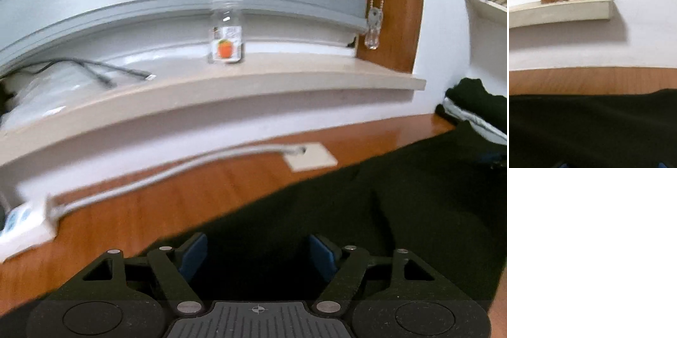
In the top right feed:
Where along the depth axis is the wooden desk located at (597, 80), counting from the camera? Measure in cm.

31.3 centimeters

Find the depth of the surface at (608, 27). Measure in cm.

32.9 centimeters

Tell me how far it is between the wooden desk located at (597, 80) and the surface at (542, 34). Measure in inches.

5.0 inches

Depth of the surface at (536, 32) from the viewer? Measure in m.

0.348 meters

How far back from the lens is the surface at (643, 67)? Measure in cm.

34.4 centimeters

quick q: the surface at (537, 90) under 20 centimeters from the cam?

no

